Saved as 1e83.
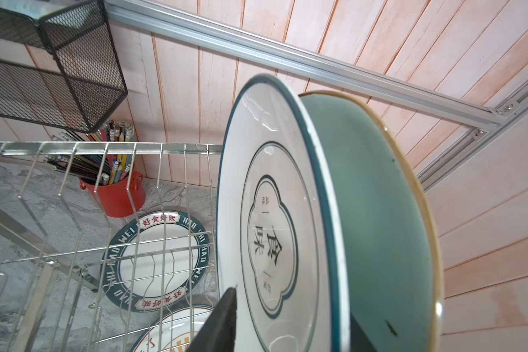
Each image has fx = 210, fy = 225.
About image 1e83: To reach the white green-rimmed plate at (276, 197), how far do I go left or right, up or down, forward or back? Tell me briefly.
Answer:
Shift 0.1 centimetres left, 1.3 centimetres up and 6.1 centimetres forward.
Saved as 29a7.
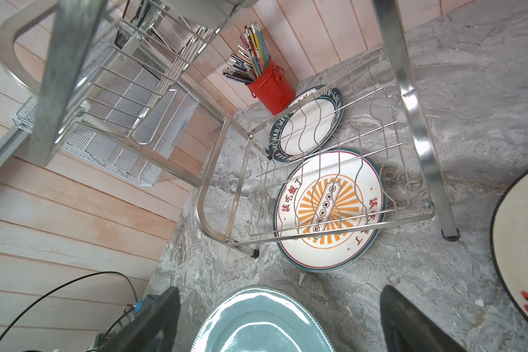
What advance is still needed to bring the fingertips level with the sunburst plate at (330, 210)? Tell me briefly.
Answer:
I'd say 22.1 centimetres.
